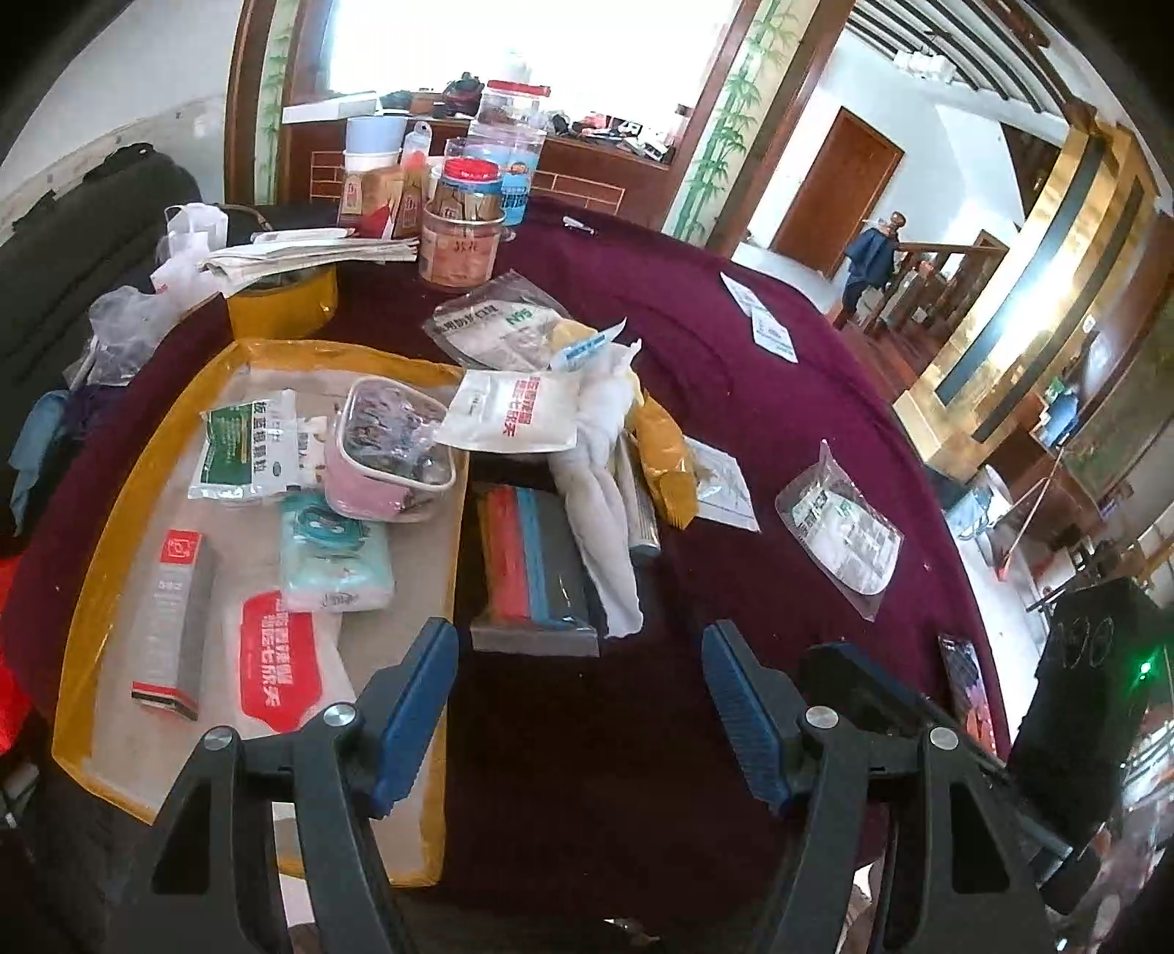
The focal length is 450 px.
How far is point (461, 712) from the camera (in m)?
0.20
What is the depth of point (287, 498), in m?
0.20
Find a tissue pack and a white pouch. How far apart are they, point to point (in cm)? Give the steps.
Tissue pack: at (334, 558), depth ≈ 18.4 cm
White pouch: at (508, 411), depth ≈ 25.5 cm
Offset in the image plane ≈ 10.6 cm
Depth offset = 25.5 - 18.4 = 7.1 cm
Total distance = √(offset in the image plane² + depth offset²) = √(10.6² + 7.1²) = 12.8 cm
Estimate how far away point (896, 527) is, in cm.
39.9
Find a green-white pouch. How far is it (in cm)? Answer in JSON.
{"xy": [241, 450], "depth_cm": 20.3}
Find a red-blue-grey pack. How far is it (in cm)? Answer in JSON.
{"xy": [533, 580], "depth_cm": 23.1}
